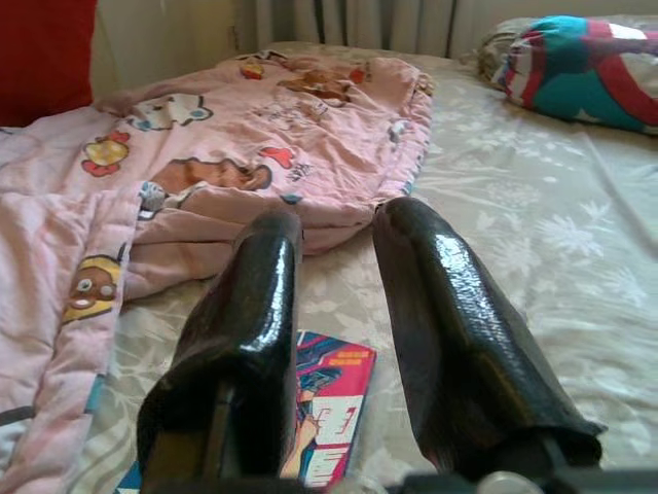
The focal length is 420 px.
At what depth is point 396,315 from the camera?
0.087m

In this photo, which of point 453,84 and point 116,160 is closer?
point 116,160

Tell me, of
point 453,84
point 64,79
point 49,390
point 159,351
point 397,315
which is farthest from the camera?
point 453,84

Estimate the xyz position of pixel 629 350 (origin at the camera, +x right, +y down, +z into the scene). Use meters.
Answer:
(0.321, 0.112, 0.439)

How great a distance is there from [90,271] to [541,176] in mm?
732

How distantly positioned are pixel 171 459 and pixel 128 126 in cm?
85.9

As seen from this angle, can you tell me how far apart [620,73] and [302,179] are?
74.9 cm

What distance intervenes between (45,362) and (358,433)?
28.1 centimetres

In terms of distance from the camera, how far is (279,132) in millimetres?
816

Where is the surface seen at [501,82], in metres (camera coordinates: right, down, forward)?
(0.463, -0.431, 1.100)

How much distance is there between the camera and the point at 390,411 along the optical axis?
0.375 meters

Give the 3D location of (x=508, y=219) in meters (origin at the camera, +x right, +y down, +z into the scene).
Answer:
(0.279, -0.038, 0.640)

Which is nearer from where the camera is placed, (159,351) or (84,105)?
(159,351)

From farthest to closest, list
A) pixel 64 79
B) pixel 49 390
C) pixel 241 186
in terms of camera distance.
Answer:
pixel 64 79 → pixel 241 186 → pixel 49 390

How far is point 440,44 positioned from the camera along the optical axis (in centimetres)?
141.3

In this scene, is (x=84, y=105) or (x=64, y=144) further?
(x=84, y=105)

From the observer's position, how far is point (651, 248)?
587 mm

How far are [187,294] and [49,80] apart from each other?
0.625m

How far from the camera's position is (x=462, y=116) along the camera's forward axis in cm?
97.9

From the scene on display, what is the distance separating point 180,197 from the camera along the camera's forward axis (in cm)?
51.4

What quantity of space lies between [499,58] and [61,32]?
3.406 feet

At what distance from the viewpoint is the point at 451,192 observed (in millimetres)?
696

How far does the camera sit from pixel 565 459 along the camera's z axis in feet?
0.197
